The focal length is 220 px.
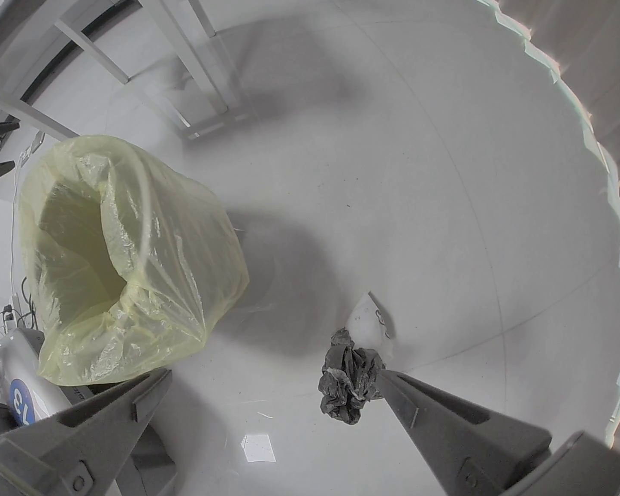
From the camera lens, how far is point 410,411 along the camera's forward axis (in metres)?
0.07

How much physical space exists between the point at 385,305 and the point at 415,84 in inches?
18.45

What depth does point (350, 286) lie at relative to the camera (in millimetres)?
364

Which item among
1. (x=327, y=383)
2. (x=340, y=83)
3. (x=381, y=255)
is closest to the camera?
(x=327, y=383)

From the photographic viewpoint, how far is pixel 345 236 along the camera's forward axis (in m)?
0.38

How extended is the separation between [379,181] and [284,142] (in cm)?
19.2

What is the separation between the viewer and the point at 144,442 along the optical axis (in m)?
0.25

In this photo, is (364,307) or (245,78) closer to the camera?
(364,307)

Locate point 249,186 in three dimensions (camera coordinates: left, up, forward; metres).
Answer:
(0.112, 0.116, 0.401)

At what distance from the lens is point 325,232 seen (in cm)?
37.9

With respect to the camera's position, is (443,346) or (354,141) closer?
(443,346)

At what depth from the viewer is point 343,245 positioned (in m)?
0.37

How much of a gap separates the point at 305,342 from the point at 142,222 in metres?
0.31

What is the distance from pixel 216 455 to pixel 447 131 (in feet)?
2.67

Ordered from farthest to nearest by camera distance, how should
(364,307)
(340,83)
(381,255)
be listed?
(340,83), (381,255), (364,307)

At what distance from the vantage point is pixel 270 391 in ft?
1.12

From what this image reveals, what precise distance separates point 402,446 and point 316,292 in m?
0.34

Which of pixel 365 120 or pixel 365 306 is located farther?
pixel 365 120

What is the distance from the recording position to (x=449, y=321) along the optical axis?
345mm

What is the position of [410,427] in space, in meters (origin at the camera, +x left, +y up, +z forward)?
(-0.041, -0.066, 0.067)

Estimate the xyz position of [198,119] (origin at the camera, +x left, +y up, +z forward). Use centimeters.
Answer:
(24.7, 30.3, 43.6)

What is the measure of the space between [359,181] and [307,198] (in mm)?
97

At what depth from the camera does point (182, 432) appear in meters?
0.33
